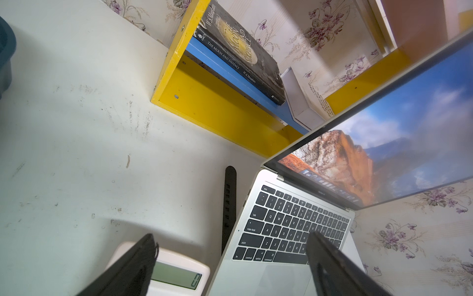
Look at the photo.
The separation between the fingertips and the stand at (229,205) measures 25 centimetres.
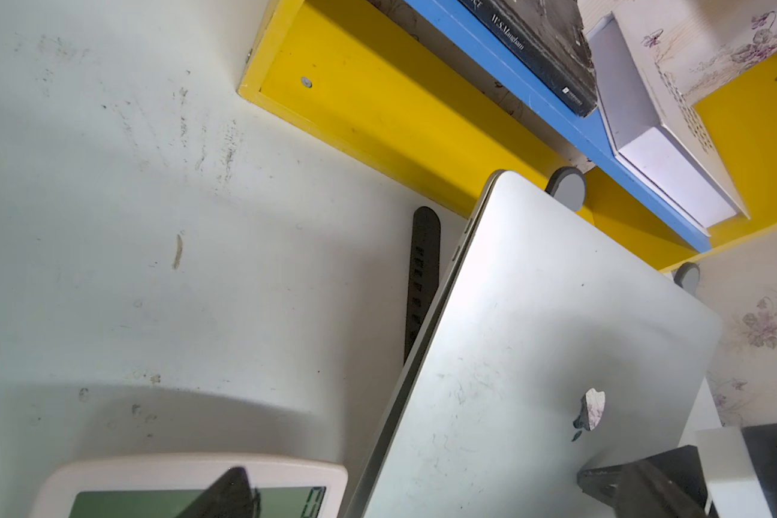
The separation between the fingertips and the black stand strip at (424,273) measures 26 centimetres.
